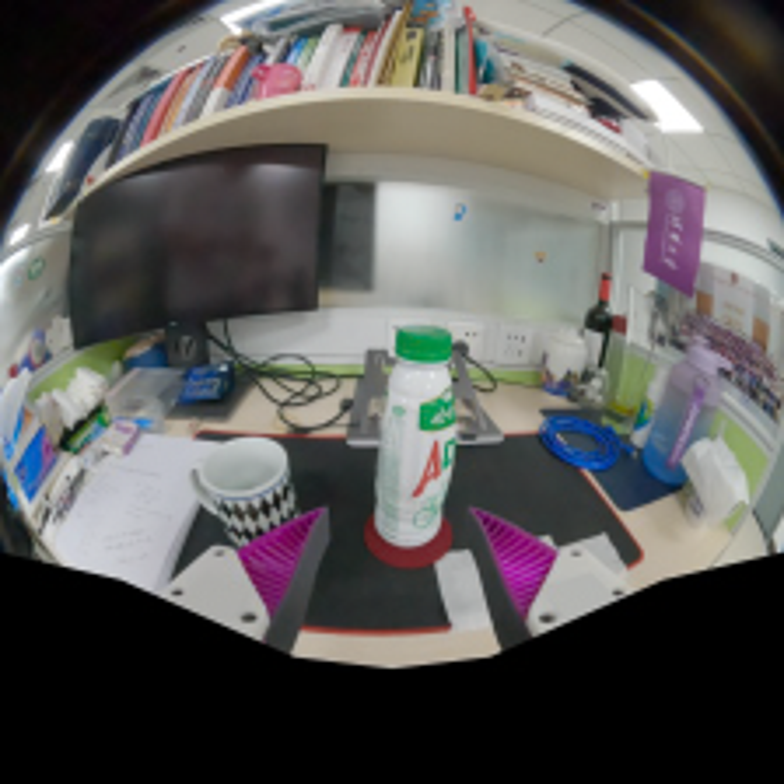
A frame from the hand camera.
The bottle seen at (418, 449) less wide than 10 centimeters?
yes
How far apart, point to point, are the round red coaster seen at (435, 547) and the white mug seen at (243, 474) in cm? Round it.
21 centimeters
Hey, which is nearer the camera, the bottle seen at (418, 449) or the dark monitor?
the bottle
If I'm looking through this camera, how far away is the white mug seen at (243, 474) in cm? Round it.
27 centimeters
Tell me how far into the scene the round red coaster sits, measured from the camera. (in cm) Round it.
29 centimeters
